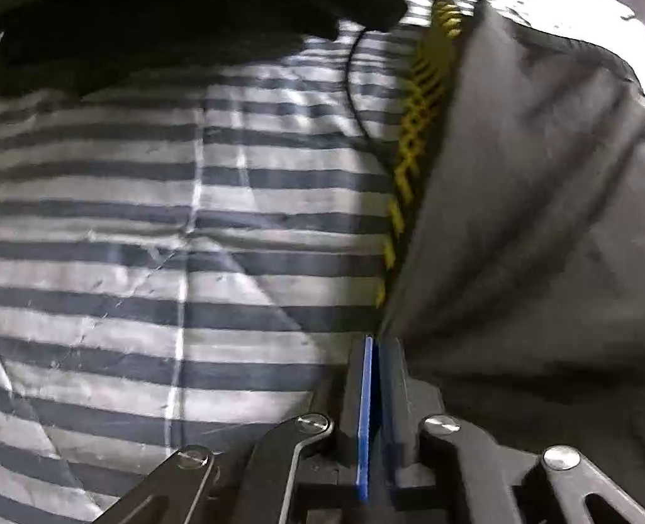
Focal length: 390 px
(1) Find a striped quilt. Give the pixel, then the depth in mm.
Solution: (88, 256), 140 mm
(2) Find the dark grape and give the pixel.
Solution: This photo doesn't show any dark grape.
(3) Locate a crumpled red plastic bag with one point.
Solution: I can't tell, because I don't see any crumpled red plastic bag.
